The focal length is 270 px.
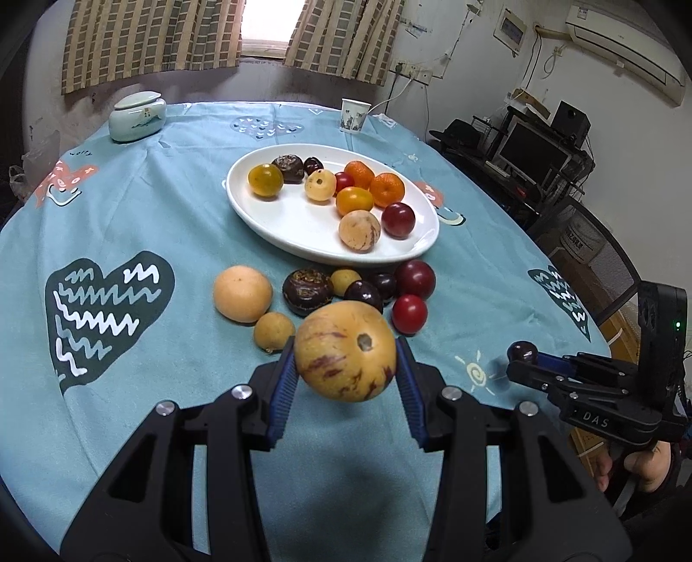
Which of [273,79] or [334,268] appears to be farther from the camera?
[273,79]

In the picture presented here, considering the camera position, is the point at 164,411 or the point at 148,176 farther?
the point at 148,176

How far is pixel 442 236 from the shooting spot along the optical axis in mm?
345

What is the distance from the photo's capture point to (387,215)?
0.947ft

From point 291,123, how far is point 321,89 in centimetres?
70.8

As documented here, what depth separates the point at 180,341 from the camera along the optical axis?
6.17 inches

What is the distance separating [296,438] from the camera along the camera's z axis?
13.7 cm

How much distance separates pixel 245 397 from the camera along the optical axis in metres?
0.073

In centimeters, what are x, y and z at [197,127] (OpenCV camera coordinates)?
(-30.6, -30.4, 42.7)

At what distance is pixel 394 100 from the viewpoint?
114.5 cm

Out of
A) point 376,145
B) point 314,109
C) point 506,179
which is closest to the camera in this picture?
point 376,145

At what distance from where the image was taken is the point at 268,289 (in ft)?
0.618

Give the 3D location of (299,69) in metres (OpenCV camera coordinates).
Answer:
(-0.209, -0.919, 0.919)

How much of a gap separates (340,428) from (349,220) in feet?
0.592

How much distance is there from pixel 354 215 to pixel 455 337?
151 millimetres

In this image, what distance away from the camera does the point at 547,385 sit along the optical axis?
0.142 m

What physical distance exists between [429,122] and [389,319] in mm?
1471

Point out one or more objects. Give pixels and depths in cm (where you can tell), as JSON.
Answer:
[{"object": "paper cup", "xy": [354, 114], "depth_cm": 54.8}, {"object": "chair", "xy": [584, 242]}, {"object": "dark brown fruit", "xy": [308, 290], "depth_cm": 19.8}, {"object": "lidded ceramic jar", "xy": [136, 114]}, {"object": "white oval plate", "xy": [302, 233], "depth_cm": 26.4}, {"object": "small yellow fruit", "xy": [274, 330], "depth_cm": 16.6}]
